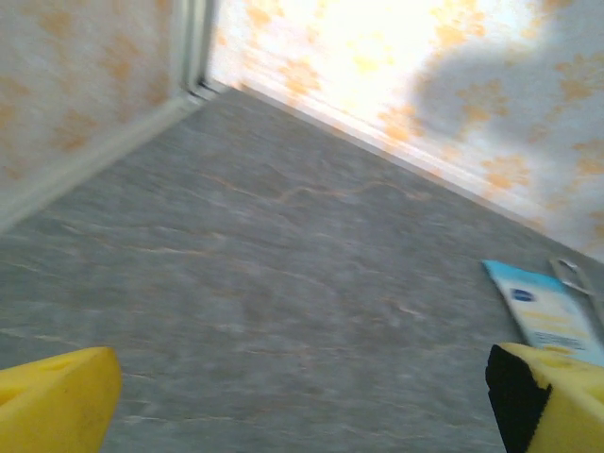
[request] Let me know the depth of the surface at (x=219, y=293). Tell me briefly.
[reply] About 26.6 centimeters.
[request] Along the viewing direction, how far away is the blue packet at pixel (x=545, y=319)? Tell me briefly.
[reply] Somewhere near 32.5 centimeters.
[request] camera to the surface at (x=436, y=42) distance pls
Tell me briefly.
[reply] That's 40.3 centimeters.
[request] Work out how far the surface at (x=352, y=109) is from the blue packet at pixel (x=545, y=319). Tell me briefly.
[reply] Around 31.6 centimeters.
